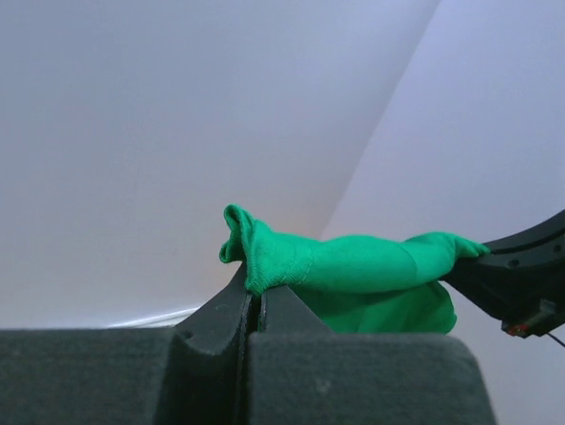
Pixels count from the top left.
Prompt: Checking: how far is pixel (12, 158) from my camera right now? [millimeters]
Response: Approximately 487 millimeters

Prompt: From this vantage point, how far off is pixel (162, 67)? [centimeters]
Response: Approximately 53.2 centimeters

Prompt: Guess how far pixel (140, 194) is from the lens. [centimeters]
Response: Approximately 63.1 centimeters

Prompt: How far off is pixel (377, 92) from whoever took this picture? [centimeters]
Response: Approximately 84.2 centimeters

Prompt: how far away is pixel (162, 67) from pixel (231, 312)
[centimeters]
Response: Approximately 52.3 centimeters

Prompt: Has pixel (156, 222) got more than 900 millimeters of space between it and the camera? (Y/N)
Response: N

